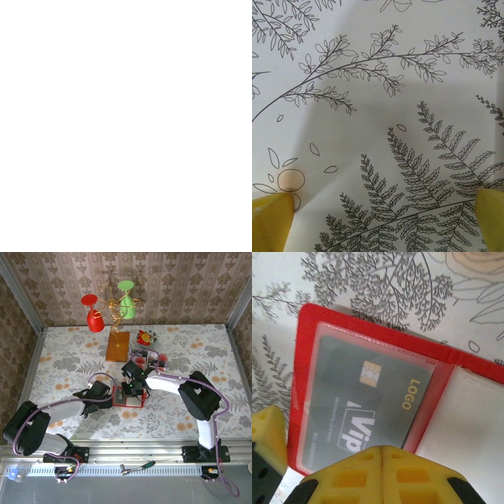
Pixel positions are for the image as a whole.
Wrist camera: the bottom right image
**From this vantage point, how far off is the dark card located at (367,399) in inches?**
3.8 inches.

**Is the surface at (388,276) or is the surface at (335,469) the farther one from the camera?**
The surface at (388,276).

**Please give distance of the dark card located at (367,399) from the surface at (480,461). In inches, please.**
2.3 inches.

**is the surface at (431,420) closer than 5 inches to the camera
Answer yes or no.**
Yes.

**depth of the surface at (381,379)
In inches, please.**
3.6 inches.

